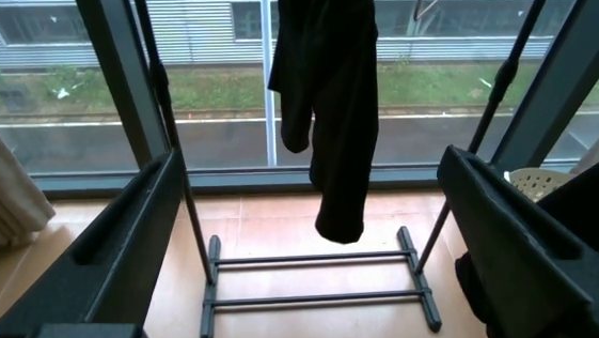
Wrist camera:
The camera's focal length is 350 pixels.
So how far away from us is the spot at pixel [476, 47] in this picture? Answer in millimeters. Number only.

1292

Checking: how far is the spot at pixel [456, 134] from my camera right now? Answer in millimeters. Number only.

1580

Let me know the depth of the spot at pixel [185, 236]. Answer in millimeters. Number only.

1450

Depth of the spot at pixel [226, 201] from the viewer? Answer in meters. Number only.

1.593

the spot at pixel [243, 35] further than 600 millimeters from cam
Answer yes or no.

Yes.

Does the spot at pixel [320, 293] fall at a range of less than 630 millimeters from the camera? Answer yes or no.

No.

